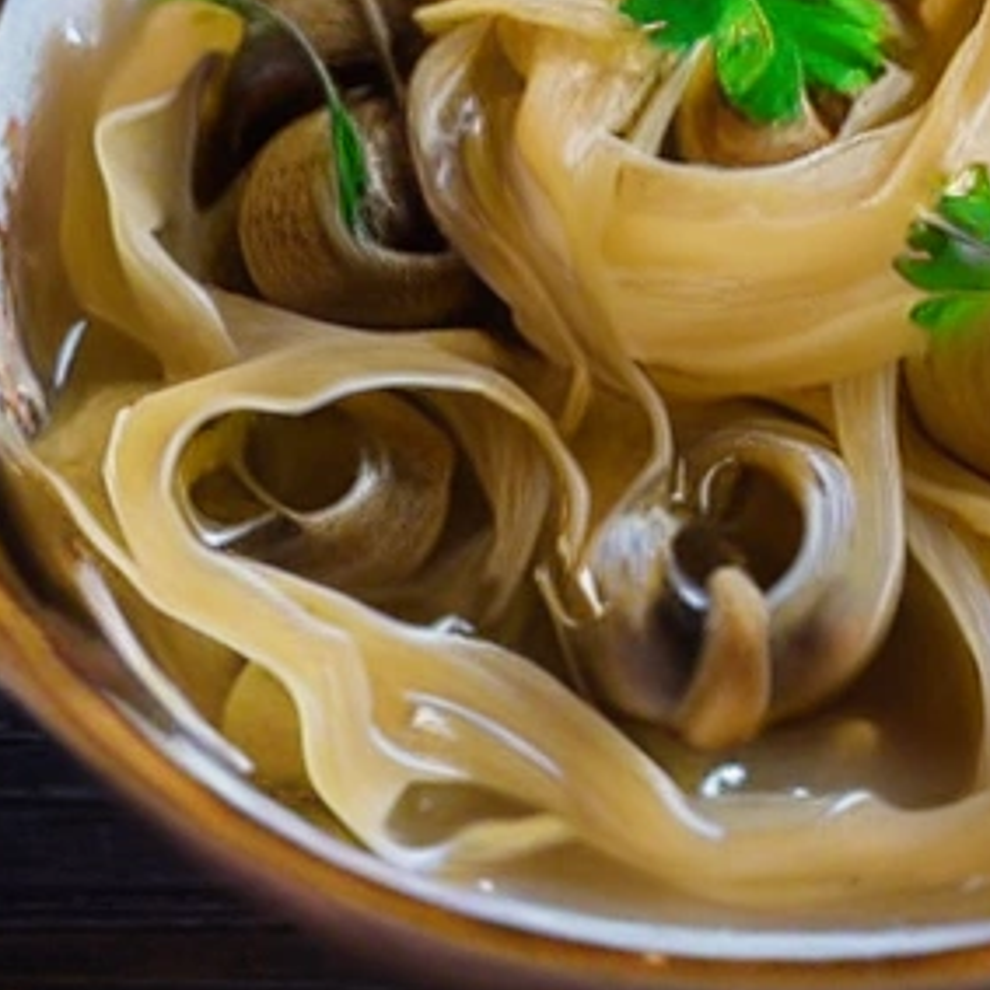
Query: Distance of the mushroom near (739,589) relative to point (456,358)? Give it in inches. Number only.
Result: 1.8
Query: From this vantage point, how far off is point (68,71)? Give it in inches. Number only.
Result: 16.7
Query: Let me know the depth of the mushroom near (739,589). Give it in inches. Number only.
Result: 14.5
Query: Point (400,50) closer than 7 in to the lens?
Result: no
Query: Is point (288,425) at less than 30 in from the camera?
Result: yes
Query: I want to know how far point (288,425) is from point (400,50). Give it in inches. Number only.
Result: 1.8
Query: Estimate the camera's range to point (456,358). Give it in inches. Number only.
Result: 15.5
